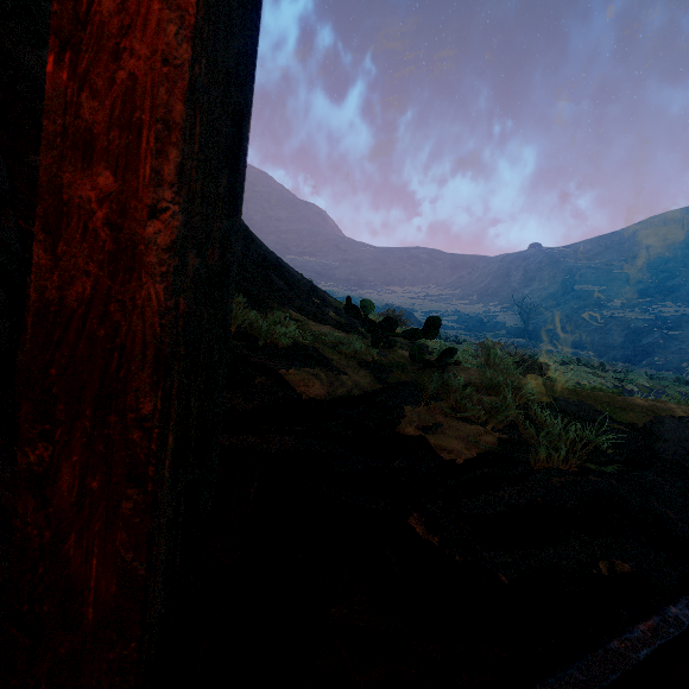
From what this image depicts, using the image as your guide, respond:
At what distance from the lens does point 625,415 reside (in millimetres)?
3064

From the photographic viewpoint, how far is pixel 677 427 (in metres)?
2.97

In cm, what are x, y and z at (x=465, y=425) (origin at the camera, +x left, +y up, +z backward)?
(-87, -59, -272)

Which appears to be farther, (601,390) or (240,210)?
(601,390)

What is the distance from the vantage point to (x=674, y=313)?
45.7 m

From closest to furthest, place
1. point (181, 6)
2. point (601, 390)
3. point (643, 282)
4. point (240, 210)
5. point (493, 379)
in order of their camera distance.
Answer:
point (181, 6) → point (240, 210) → point (493, 379) → point (601, 390) → point (643, 282)

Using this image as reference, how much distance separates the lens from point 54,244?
0.58 meters

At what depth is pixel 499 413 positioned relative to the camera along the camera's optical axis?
272 cm

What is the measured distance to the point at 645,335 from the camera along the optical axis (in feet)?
134

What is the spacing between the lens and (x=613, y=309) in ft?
167

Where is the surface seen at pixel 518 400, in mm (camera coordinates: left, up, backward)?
(-1456, -476, -3155)

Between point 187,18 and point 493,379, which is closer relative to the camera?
point 187,18

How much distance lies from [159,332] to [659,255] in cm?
8456

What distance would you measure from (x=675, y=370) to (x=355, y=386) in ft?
143

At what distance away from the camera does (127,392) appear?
55 centimetres

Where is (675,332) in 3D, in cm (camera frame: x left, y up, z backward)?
(-3612, 131, -4121)

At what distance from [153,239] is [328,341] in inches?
119

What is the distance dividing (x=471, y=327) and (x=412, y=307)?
46.7 ft

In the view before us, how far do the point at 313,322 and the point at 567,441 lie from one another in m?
2.92

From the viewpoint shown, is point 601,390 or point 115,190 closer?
point 115,190

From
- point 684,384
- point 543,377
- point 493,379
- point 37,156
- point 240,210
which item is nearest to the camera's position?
point 240,210

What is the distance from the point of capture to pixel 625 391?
15022 millimetres

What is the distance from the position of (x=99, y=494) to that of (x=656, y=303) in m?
65.9
